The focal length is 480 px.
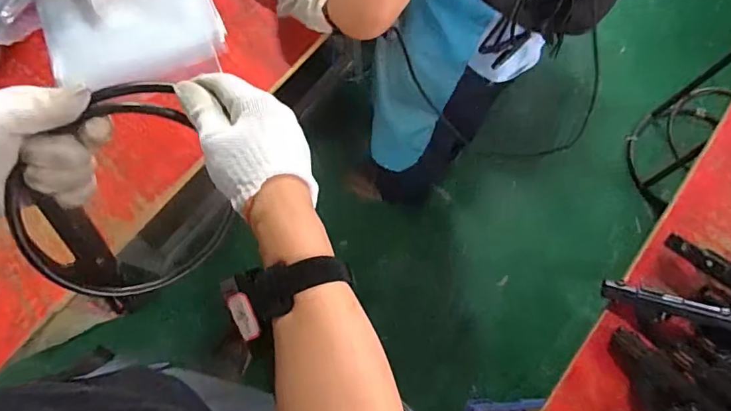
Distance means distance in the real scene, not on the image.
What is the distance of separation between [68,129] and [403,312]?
132.8 centimetres

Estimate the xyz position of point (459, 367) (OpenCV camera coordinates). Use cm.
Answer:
(28.7, 49.2, 145.7)

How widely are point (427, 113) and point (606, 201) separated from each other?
0.920m

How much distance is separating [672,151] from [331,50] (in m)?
1.130

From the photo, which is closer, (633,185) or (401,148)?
(401,148)

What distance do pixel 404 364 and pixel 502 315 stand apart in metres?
0.341

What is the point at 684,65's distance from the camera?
1.594 metres

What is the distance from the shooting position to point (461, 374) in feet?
4.733

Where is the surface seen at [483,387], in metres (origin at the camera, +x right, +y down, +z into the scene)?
(0.345, 0.530, 1.395)

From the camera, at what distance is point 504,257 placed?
5.174 ft

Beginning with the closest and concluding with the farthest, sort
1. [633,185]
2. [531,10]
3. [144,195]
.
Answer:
[531,10] < [144,195] < [633,185]

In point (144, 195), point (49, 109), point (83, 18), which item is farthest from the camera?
point (83, 18)

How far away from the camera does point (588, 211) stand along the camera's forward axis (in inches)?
60.58

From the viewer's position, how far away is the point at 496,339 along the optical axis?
58.02 inches

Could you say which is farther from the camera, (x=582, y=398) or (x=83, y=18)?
(x=83, y=18)

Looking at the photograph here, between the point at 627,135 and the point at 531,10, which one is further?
the point at 627,135

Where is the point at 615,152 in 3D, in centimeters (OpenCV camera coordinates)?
(82.6, -17.6, 157.4)

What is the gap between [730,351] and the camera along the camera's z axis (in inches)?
23.41

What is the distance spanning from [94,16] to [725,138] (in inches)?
43.92

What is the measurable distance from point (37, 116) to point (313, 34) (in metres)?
0.518

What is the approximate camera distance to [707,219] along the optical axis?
0.709 m

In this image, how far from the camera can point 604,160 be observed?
5.177 ft

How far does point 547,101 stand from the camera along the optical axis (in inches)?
65.88
